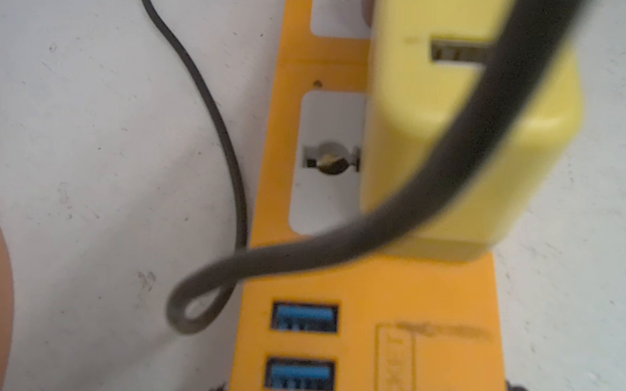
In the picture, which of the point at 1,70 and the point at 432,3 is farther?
the point at 1,70

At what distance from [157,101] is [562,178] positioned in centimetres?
12.8

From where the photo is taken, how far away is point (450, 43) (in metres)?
0.070

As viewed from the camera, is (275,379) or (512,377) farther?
(512,377)

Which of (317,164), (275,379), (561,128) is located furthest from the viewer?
(317,164)

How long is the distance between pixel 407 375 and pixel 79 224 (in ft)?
0.327

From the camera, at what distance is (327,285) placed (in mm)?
100

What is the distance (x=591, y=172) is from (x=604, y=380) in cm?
5.3

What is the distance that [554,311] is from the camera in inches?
5.10

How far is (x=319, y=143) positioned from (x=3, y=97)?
0.377ft

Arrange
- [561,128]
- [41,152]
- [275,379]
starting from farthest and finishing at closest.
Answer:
[41,152] → [275,379] → [561,128]

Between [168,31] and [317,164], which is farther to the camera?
[168,31]

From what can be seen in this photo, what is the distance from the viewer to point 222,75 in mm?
161

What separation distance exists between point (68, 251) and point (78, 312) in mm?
17

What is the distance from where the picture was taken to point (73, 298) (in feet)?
0.433

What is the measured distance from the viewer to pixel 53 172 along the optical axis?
14.6cm

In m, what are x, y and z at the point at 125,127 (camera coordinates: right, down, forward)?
(-0.062, -0.021, 0.153)

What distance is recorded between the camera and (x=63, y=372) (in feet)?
0.409

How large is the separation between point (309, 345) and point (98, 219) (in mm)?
79

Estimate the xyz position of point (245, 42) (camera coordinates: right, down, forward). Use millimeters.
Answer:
(-25, -52, 167)

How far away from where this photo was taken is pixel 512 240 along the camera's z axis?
136 mm

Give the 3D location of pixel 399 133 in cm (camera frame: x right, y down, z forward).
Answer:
(1.3, -0.9, 7.1)

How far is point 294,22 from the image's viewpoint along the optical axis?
13.4cm
